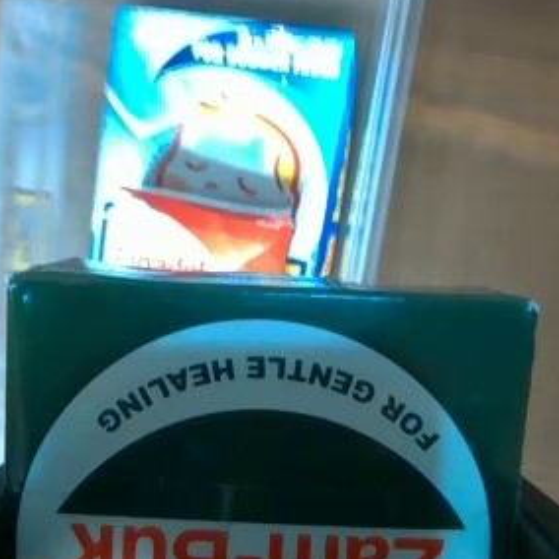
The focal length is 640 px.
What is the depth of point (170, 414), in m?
0.073
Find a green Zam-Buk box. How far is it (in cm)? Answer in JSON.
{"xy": [266, 424], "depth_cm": 7.3}
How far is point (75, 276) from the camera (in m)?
0.074
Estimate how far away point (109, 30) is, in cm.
29.9
